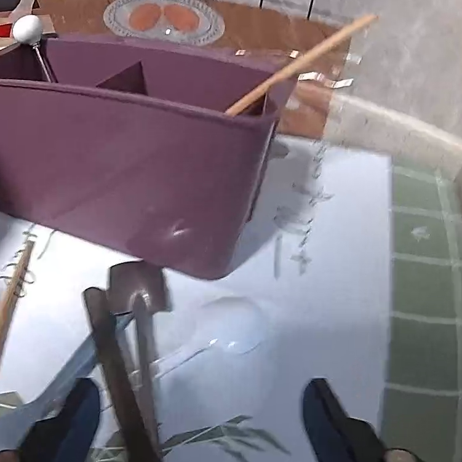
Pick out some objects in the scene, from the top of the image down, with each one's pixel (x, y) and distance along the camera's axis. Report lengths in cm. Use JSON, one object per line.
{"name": "wooden chopstick", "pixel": [299, 64], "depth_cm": 17.7}
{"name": "white plastic spoon", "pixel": [237, 326], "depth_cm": 20.7}

